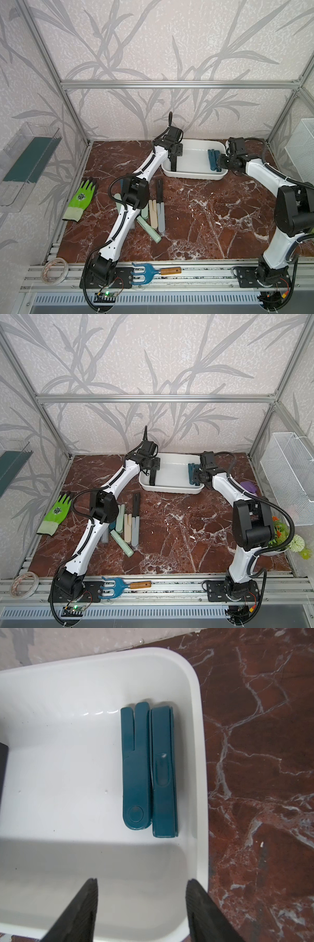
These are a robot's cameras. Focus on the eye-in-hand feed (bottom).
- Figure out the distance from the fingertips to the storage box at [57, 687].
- Around 0.231 m, I'd say.
